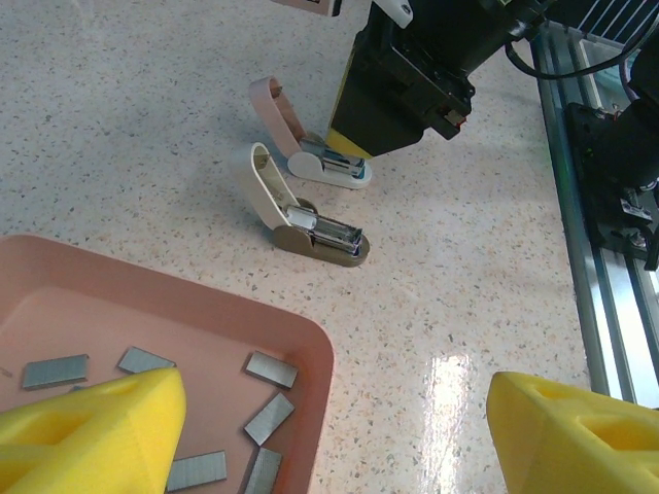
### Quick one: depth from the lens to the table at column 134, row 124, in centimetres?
31.0cm

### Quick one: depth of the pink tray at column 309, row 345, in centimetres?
21.1cm

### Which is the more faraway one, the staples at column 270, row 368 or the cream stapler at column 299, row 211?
The cream stapler

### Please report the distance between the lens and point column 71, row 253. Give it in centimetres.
20.0cm

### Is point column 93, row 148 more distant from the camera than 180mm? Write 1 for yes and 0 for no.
1

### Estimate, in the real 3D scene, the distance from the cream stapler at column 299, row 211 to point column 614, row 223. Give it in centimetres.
27.4cm

